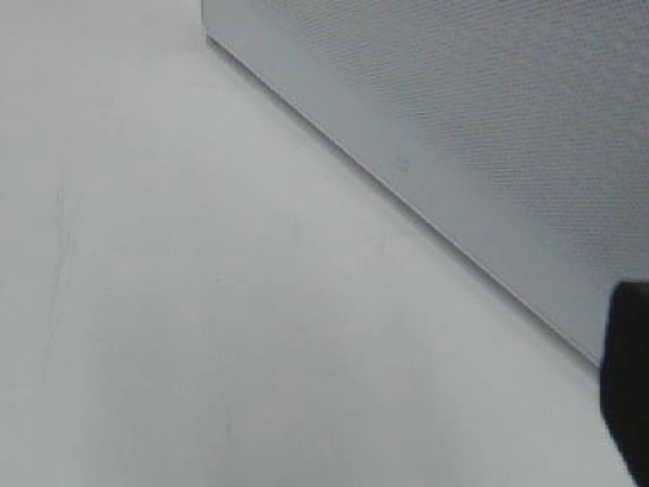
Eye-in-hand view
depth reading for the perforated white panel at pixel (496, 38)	352mm
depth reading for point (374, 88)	434mm
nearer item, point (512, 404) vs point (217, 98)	point (512, 404)
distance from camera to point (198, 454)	381mm
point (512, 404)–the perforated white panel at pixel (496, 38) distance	171mm
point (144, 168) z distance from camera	476mm
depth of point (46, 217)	450mm
